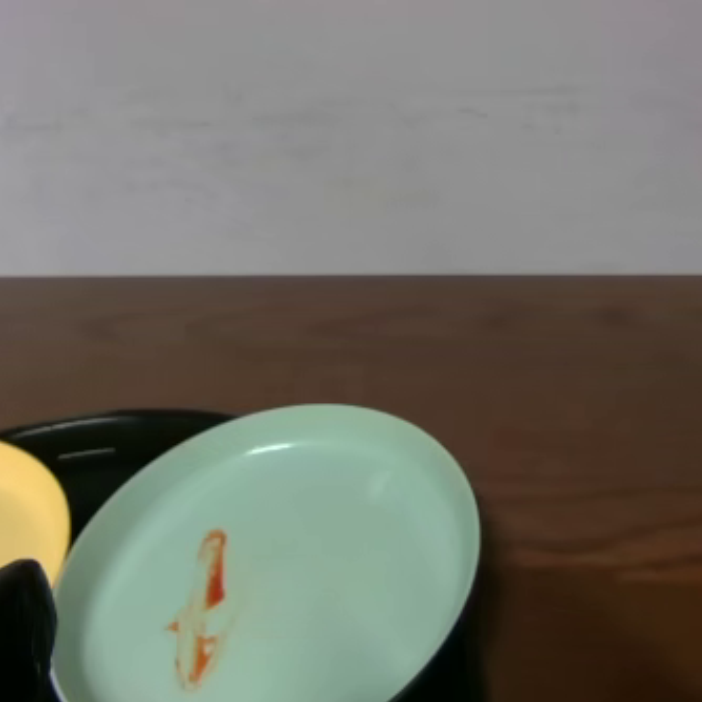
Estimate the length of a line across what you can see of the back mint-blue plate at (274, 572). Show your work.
True size ≈ 17.6 cm
Edge pixels: (62, 580), (473, 580)
Apparent size = 473 − 62 = 411 px
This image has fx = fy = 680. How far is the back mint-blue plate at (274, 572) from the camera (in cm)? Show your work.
Distance = focal length × true size ÷ apparent size = 680 × 17.6 ÷ 411 = 29.1 cm
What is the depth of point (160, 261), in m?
0.64
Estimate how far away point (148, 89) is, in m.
0.55
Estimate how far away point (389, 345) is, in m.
0.51
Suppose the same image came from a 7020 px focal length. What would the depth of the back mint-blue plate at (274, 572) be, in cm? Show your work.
Distance = focal length × true size ÷ apparent size = 7020 × 17.6 ÷ 411 = 300.6 cm
